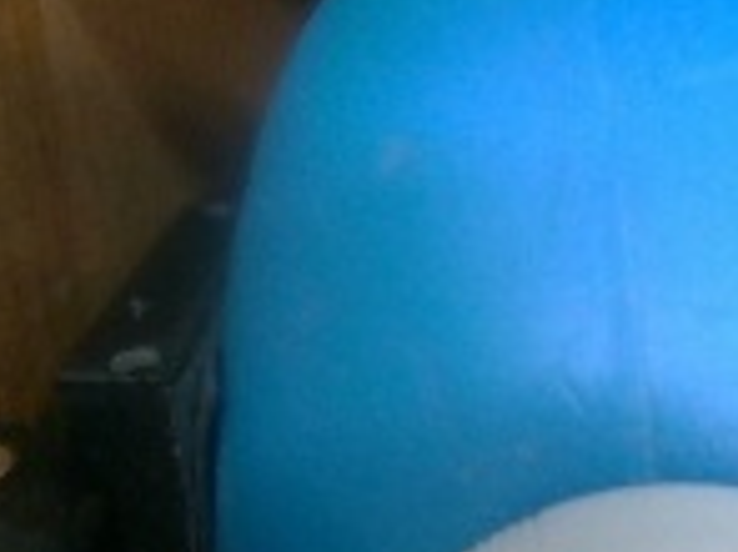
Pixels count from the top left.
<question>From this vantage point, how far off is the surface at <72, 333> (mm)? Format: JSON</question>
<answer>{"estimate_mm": 79}</answer>
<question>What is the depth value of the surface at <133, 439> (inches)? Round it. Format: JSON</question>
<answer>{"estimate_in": 3}</answer>
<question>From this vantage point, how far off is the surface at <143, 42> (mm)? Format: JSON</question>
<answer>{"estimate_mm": 111}</answer>
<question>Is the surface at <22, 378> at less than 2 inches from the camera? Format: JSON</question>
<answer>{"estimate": false}</answer>
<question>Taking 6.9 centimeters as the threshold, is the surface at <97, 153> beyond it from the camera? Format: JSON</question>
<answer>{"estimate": true}</answer>
